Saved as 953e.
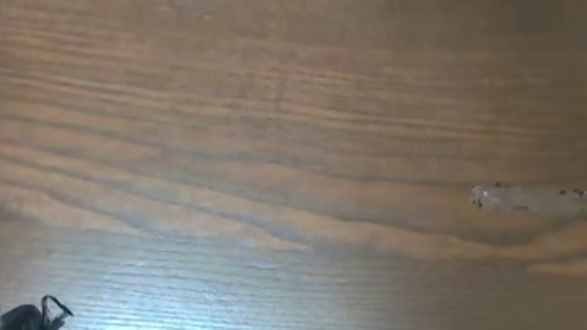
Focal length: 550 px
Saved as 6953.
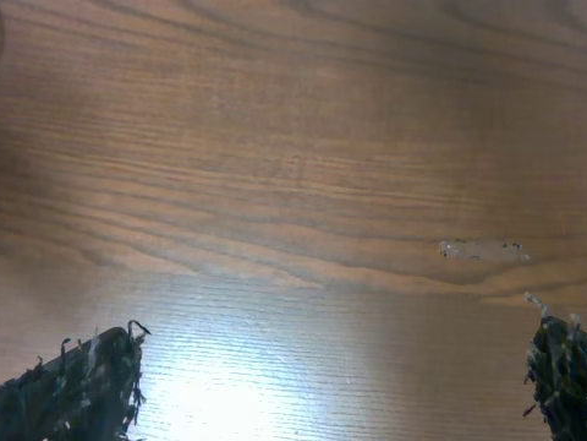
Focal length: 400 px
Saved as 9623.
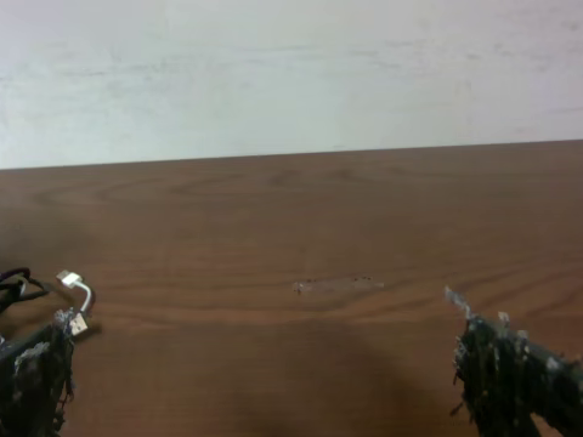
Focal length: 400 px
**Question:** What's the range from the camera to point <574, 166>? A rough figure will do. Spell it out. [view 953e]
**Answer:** Thirty-four centimetres.

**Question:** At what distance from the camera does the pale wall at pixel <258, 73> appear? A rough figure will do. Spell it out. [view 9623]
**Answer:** Fifty-five centimetres.

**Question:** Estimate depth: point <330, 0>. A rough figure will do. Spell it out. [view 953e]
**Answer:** Thirty-four centimetres.

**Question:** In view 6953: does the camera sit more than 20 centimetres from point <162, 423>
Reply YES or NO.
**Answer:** YES.

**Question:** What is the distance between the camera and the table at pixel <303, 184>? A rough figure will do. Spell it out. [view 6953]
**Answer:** Thirty-five centimetres.

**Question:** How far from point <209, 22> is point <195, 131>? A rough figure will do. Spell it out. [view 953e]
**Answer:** Seven centimetres.

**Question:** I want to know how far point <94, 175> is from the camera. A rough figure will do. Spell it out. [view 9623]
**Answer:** Fifty-seven centimetres.

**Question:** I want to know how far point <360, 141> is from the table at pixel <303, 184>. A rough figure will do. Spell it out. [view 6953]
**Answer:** Six centimetres.

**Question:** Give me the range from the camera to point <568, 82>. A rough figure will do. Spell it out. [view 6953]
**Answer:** Thirty-three centimetres.

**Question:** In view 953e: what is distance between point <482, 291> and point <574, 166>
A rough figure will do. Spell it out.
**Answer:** Ten centimetres.

